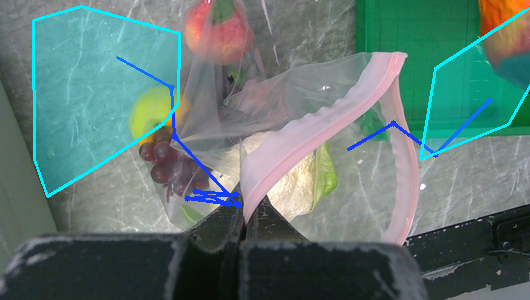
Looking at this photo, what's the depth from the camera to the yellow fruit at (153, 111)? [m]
0.304 m

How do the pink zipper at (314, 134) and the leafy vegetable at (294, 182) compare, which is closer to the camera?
the pink zipper

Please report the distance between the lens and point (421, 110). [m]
0.404 m

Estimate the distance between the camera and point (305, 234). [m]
0.415 m

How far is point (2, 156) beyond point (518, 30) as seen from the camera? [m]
0.115 m

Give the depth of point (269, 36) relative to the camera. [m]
0.376 m

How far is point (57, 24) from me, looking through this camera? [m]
0.351 m

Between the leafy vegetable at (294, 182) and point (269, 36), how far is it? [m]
0.236 m

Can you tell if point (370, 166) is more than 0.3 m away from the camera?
yes

